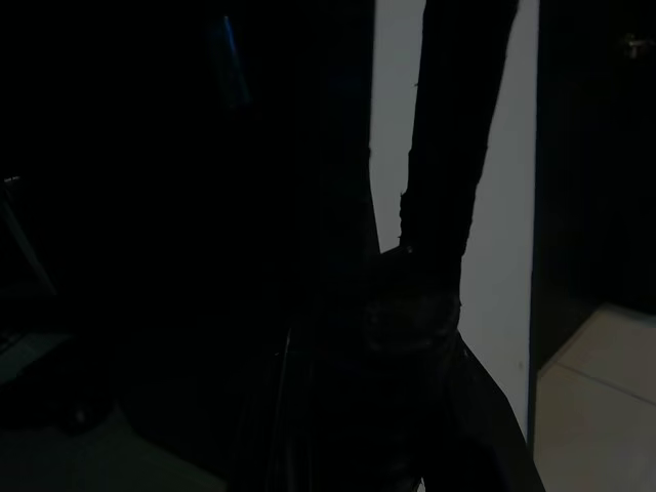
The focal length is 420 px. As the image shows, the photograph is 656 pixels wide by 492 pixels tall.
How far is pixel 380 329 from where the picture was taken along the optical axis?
2.76 inches

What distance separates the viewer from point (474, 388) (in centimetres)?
7.1

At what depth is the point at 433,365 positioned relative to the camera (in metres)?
0.070

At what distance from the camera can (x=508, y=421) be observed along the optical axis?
7.1cm

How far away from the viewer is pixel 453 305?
74 mm

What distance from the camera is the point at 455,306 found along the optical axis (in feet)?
0.243

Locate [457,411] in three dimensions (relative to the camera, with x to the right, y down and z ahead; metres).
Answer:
(0.022, 0.029, 0.069)

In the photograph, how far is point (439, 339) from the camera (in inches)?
2.75

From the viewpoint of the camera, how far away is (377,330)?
0.230 ft

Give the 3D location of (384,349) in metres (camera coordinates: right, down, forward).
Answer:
(0.010, 0.018, 0.069)

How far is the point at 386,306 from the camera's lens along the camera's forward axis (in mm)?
72

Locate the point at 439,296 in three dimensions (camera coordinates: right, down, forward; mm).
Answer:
(20, 10, 74)

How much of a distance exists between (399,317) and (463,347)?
0.045 ft
